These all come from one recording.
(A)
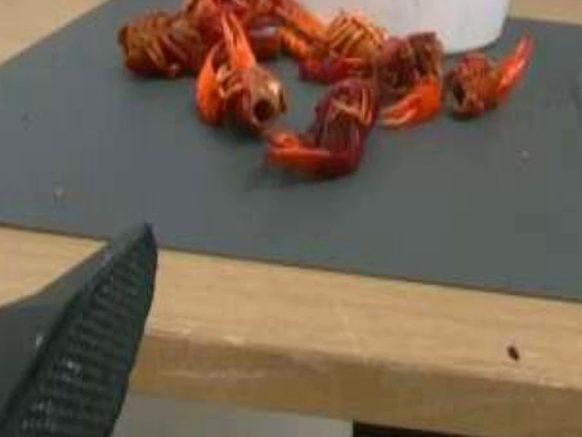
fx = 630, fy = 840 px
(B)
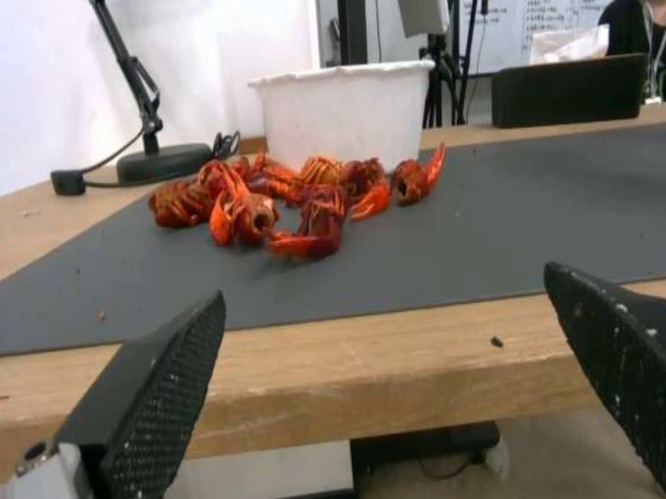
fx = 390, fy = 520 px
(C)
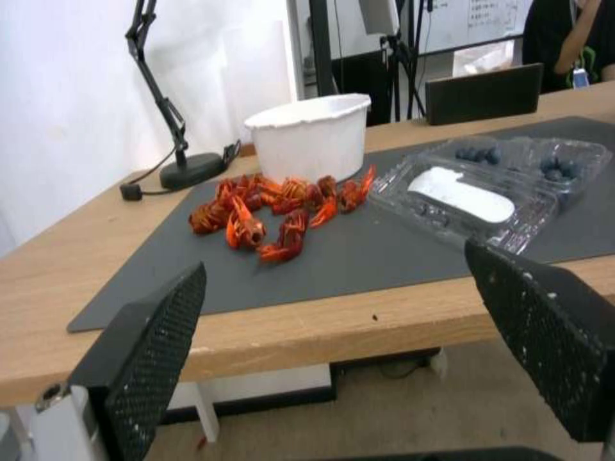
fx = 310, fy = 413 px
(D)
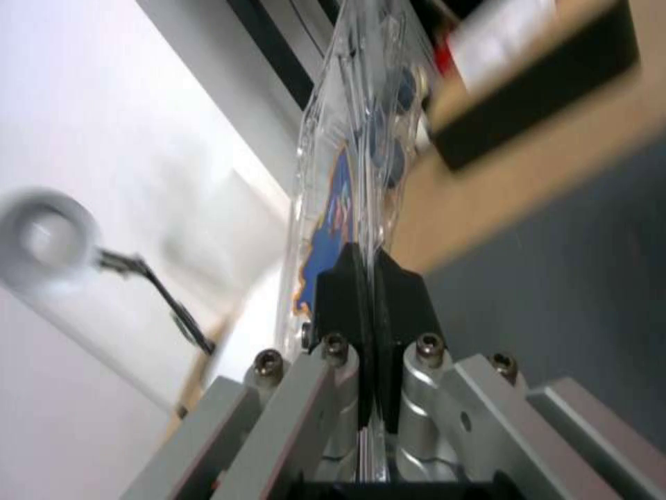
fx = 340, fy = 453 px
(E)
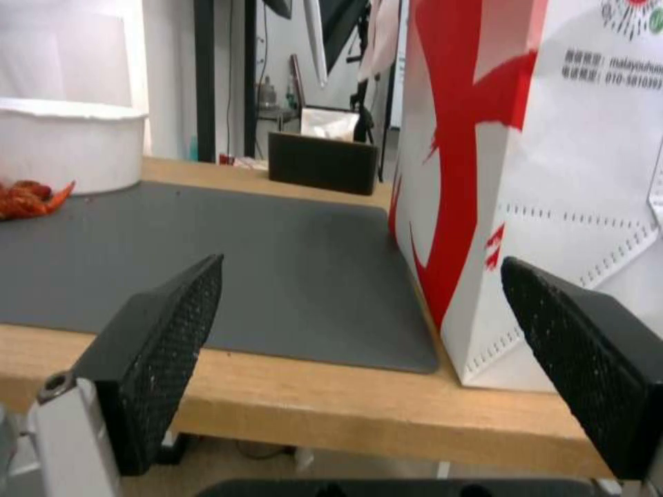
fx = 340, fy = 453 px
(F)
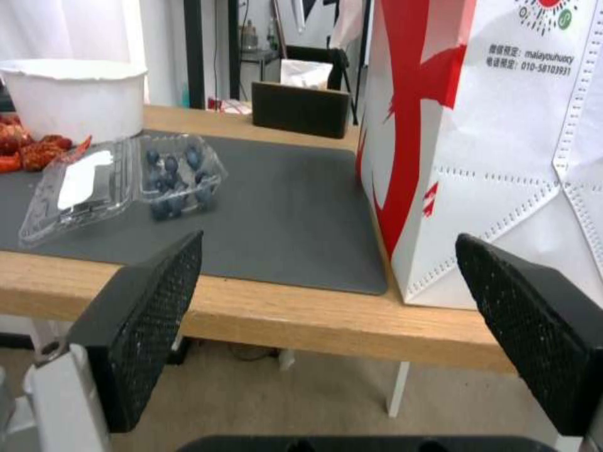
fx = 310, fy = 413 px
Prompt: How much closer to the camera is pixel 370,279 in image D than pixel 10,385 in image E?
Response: 0.073 meters

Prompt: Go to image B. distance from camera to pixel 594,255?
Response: approximately 0.210 meters

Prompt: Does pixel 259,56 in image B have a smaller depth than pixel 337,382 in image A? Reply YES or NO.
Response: NO

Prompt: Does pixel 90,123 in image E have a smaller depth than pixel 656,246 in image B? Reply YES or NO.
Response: NO

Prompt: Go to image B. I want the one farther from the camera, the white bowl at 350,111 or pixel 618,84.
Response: pixel 618,84

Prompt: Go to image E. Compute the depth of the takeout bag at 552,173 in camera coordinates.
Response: approximately 0.176 meters

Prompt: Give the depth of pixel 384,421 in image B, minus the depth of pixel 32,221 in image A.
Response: -0.129 meters

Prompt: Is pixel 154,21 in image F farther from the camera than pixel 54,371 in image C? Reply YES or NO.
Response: YES

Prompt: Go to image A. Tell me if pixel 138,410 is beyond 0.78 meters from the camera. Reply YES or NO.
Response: YES

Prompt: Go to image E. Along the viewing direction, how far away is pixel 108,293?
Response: approximately 0.281 meters

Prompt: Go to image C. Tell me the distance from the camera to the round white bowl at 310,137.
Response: approximately 0.476 meters

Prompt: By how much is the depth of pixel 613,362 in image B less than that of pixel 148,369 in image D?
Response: 1.047 meters

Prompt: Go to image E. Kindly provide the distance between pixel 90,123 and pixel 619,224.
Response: approximately 0.588 meters

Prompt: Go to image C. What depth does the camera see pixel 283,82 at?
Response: approximately 0.774 meters

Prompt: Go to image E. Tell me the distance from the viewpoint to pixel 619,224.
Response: approximately 0.181 meters

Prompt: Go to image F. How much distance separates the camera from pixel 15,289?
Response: approximately 0.246 meters

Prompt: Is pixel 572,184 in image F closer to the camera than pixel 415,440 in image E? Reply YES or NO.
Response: NO

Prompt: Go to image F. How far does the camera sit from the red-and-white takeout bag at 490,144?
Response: approximately 0.205 meters

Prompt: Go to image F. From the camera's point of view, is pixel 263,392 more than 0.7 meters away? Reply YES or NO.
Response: YES

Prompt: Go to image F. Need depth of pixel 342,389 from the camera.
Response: approximately 1.186 meters

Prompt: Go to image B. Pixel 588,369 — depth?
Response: approximately 0.096 meters

